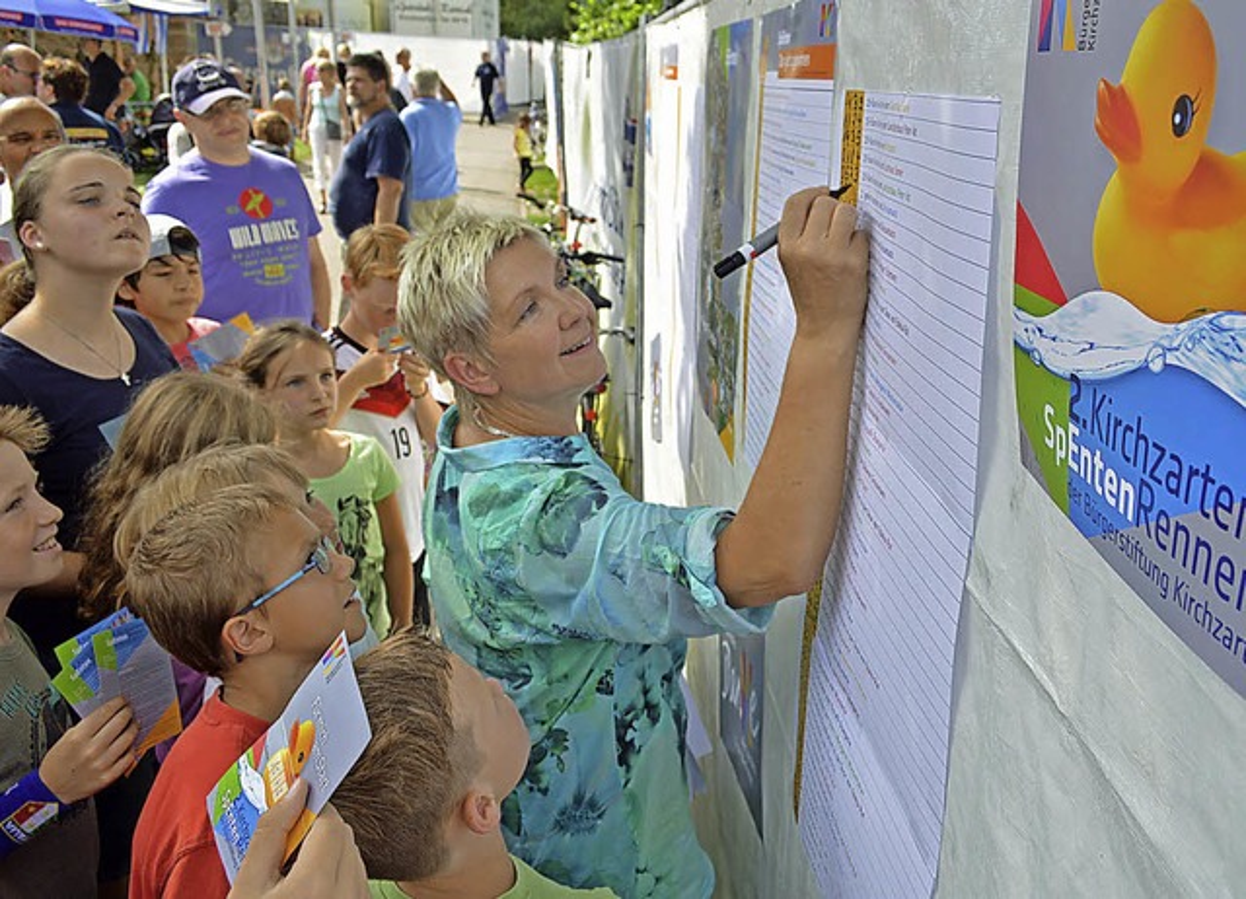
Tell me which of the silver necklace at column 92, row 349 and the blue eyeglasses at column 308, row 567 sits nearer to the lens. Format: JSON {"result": "blue eyeglasses"}
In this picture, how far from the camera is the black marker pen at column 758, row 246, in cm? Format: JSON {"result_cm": 149.1}
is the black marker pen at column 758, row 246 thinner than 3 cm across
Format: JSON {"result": true}
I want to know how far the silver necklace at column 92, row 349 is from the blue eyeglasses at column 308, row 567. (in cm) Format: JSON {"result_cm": 71.5}
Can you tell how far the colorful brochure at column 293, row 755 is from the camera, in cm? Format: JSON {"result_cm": 126.5}
